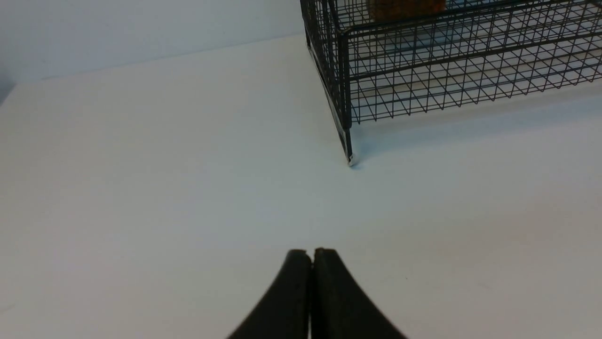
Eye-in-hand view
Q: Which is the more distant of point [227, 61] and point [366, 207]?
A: Point [227, 61].
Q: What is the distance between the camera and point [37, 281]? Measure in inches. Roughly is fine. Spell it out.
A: Twelve inches.
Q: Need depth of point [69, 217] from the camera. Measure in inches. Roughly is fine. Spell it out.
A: Fourteen inches.
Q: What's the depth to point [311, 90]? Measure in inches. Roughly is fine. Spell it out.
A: Eighteen inches.
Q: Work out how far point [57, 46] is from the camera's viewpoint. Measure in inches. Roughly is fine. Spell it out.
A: Twenty-one inches.
